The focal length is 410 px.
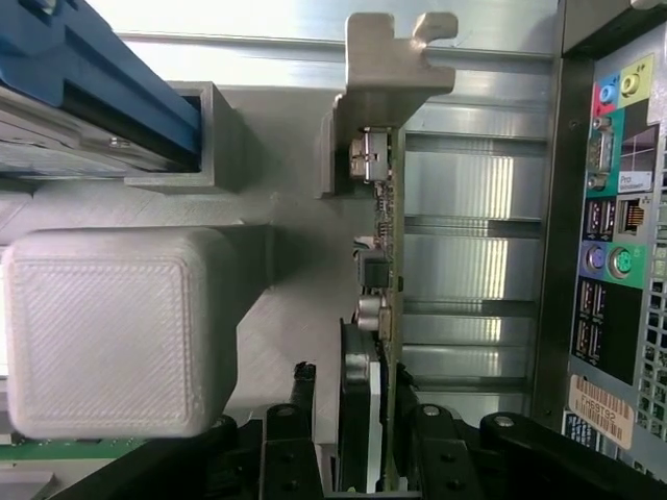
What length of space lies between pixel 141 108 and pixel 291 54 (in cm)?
10.6

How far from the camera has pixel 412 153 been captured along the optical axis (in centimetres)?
19.7

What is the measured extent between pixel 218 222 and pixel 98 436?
0.143 metres

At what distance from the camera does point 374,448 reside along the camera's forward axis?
4.73 inches

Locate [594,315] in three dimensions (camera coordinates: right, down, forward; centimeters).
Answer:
(11.3, 2.6, 17.5)

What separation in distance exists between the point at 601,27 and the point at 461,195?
8.4 cm

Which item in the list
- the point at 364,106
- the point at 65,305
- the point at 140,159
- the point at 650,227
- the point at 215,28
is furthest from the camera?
the point at 215,28

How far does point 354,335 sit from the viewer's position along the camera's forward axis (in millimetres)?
135

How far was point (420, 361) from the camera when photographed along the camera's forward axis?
0.206 m

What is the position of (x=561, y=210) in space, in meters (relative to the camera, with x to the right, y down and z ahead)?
(0.104, -0.020, 0.185)

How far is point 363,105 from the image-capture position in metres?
0.085

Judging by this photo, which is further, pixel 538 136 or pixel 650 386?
pixel 538 136

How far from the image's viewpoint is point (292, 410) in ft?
0.345

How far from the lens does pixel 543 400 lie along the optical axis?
19.4 cm

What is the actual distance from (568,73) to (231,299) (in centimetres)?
18.8

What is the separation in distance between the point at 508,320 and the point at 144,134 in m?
0.180

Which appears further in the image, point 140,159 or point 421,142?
point 421,142

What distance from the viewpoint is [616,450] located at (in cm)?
16.3

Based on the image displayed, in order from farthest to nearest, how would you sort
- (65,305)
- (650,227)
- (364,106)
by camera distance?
(650,227) > (364,106) > (65,305)

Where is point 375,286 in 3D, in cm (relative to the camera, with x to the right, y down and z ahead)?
(1.3, 1.0, 12.4)

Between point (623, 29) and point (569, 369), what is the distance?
14.4 centimetres

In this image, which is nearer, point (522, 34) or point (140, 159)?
point (140, 159)

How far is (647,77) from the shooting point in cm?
15.2
